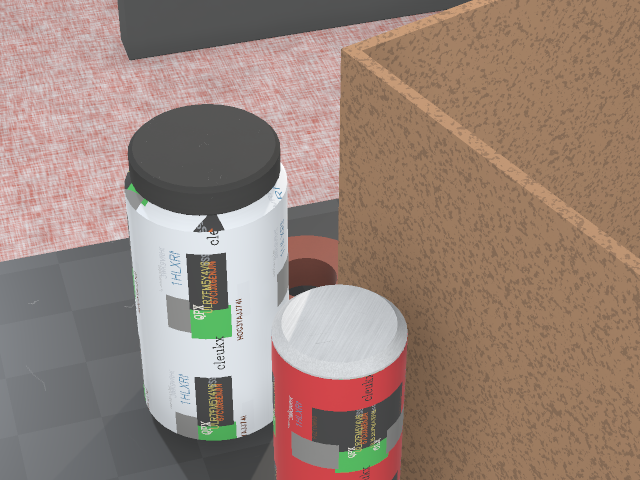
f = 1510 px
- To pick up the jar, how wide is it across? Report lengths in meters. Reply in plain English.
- 0.068 metres or so.
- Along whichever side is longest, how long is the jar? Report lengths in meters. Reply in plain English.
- 0.159 metres.
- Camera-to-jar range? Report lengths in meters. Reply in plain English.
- Estimated at 0.644 metres.
